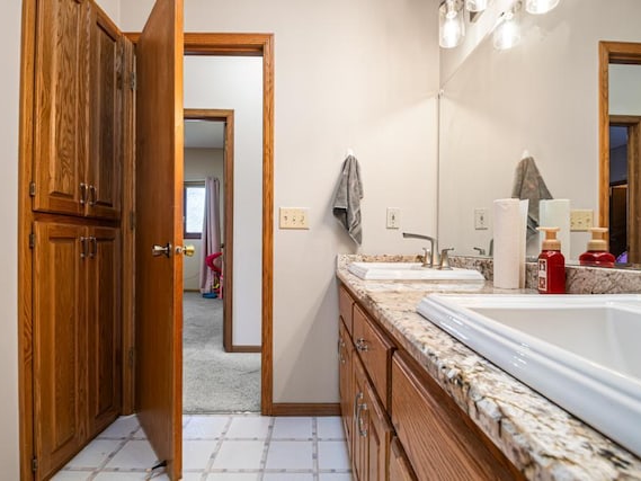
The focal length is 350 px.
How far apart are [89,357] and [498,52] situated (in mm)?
2215

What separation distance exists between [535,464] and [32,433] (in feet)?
5.43

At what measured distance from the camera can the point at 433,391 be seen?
0.54m

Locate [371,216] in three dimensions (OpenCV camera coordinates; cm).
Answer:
(28, -13, 196)

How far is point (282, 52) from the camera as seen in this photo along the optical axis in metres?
1.90

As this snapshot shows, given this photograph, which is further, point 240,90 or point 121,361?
point 240,90

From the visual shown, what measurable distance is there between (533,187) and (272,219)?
1215 millimetres

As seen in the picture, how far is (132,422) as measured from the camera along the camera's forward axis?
1.79 meters

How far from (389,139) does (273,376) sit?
1464 mm

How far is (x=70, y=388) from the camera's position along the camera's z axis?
144 centimetres

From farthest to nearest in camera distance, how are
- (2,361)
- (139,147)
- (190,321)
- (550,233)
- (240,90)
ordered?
(190,321) > (240,90) > (139,147) > (2,361) > (550,233)

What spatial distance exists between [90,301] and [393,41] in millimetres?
2051

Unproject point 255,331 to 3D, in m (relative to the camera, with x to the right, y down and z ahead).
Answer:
(-0.57, 0.79, 3.00)

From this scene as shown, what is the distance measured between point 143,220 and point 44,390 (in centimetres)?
79

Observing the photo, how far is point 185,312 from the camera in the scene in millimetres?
4664

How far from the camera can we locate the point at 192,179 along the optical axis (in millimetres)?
6371

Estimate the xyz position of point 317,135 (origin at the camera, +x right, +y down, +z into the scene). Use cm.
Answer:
(-2, -58, 193)

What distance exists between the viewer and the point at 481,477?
38cm

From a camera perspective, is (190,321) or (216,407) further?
(190,321)

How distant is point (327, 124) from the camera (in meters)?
1.93

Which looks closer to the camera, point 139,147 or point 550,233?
point 550,233

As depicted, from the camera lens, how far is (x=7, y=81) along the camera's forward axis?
46.0 inches

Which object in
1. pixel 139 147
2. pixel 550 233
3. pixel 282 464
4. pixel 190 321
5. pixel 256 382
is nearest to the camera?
pixel 550 233
